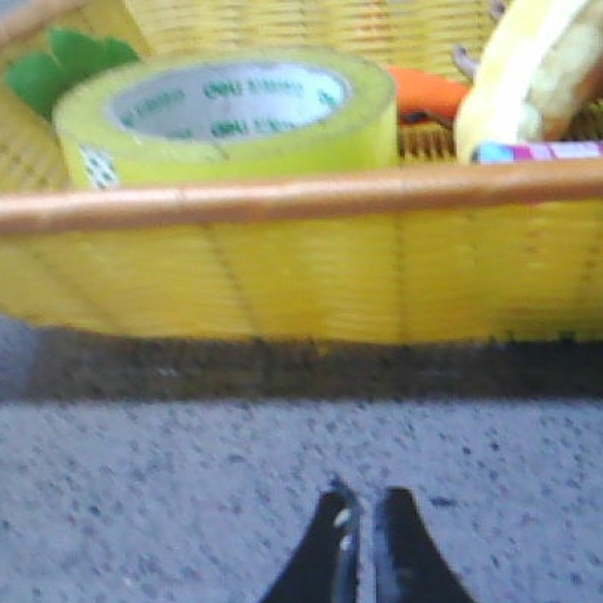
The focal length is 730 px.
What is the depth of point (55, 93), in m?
0.30
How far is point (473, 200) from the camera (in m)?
0.15
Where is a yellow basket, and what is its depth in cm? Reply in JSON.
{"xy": [430, 250], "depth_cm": 17.2}
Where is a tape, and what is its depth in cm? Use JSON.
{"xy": [257, 112], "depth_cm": 29.3}
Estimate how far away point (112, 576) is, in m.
0.17
